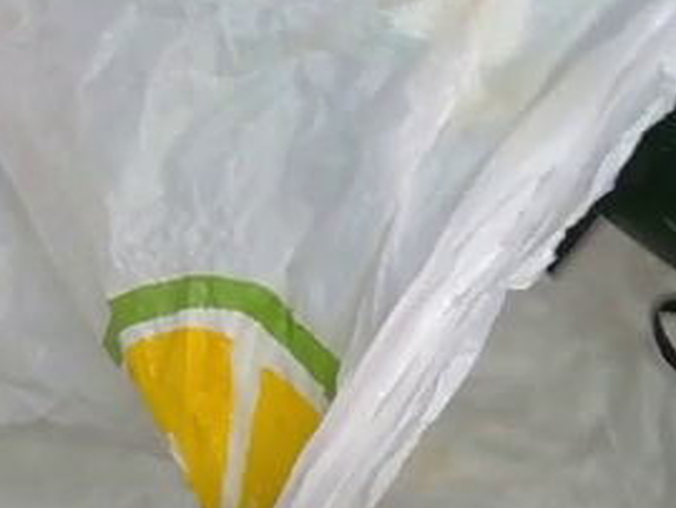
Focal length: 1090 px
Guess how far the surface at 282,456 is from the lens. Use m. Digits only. 0.130
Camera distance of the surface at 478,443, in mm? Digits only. 371
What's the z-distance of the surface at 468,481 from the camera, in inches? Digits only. 14.5
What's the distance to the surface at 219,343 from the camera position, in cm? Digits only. 14.1
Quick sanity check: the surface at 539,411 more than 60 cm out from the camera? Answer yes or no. No
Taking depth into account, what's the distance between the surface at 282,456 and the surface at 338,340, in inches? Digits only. 0.7
